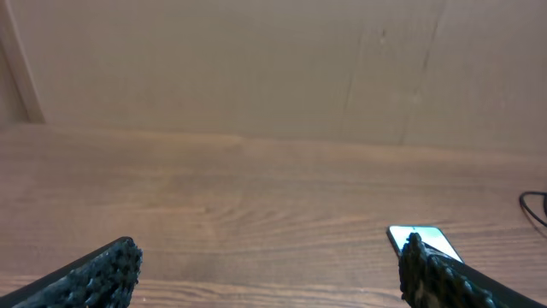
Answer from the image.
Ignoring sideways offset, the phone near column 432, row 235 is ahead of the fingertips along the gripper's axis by 220 millimeters.
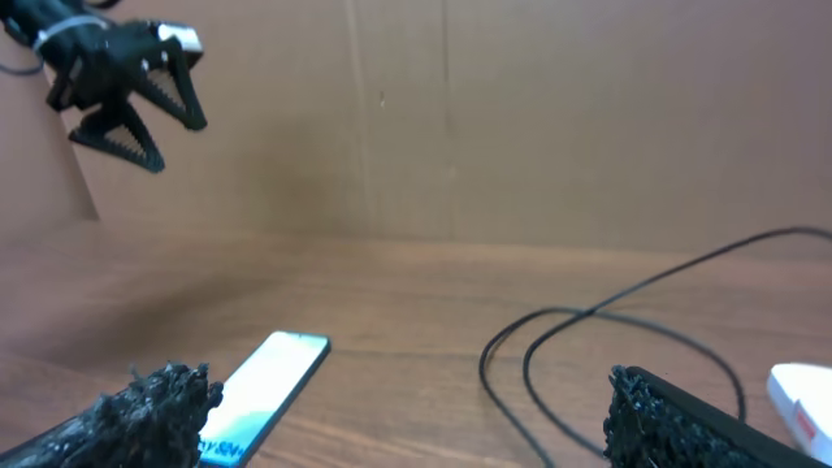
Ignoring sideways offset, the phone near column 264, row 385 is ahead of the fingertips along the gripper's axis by 225 millimeters.
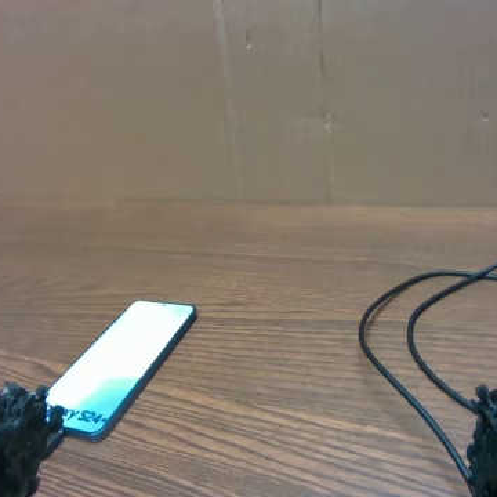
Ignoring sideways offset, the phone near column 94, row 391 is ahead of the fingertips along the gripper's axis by 203 millimeters.
